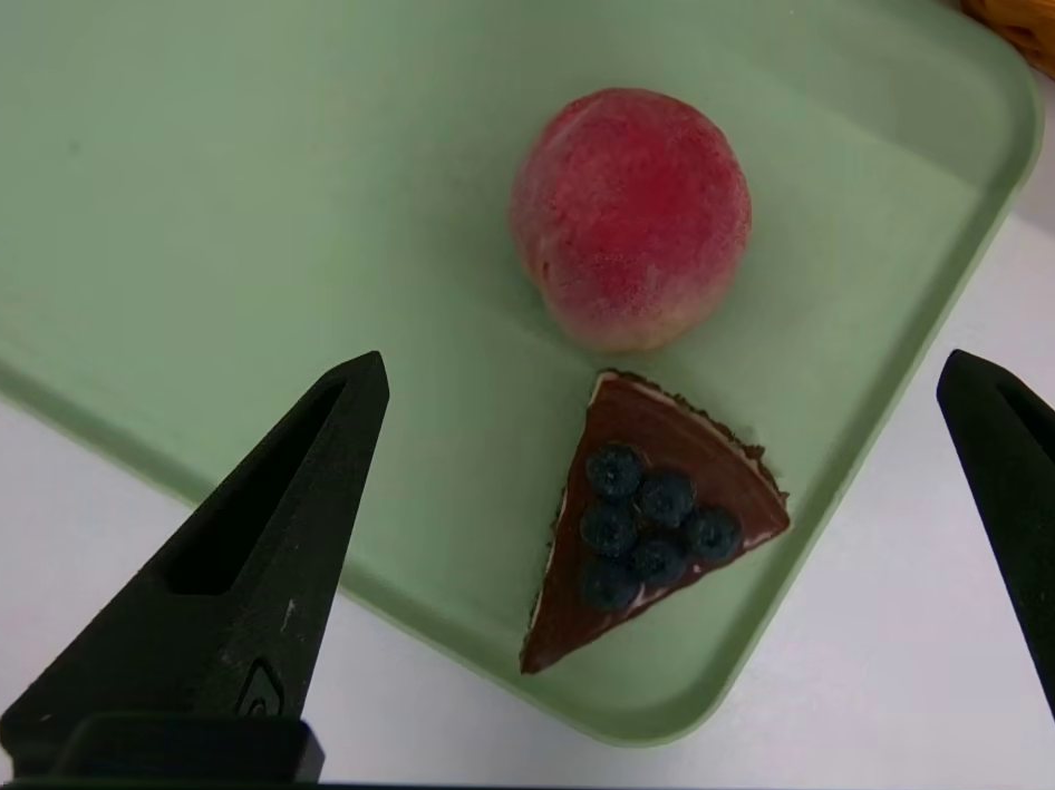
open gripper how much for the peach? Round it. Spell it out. Six centimetres.
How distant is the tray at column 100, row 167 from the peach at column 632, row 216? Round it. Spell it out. Twenty centimetres.
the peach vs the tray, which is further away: The tray.
